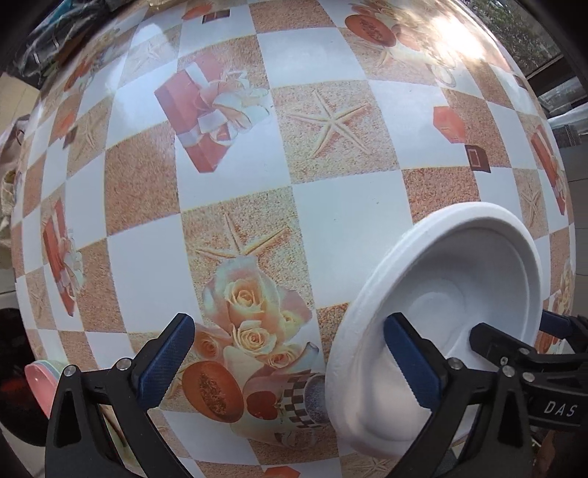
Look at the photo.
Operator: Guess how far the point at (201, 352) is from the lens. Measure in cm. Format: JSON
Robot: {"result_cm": 11.6}
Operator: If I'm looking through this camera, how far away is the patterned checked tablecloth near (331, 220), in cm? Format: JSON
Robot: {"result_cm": 11.3}
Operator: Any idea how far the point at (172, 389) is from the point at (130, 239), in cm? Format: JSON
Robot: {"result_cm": 10.2}
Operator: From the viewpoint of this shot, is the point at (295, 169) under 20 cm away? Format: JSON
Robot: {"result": true}
